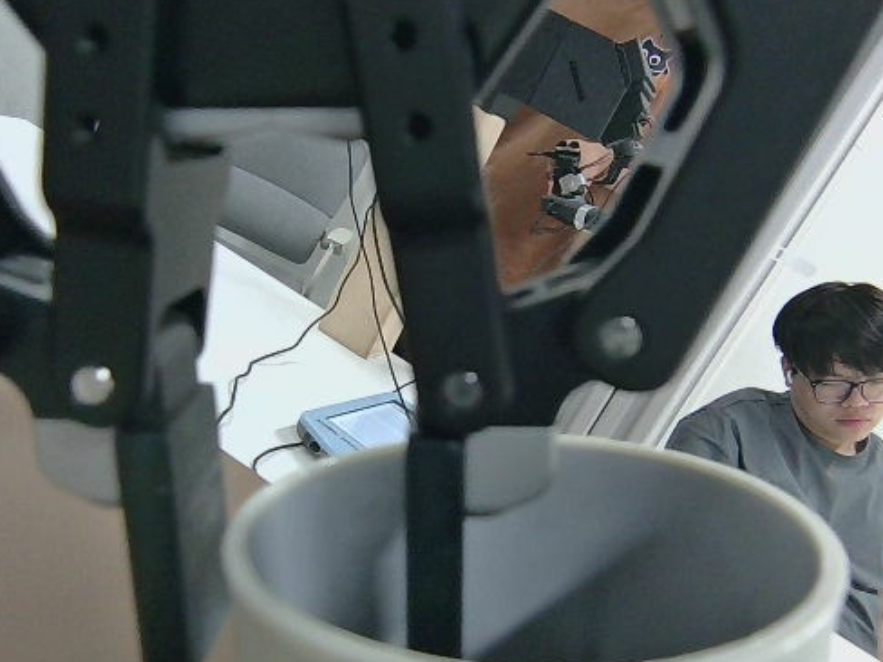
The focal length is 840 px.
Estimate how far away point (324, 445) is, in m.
0.884
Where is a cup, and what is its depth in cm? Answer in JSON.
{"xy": [650, 605], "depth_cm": 14.5}
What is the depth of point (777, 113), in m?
0.087
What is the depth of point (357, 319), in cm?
124.3
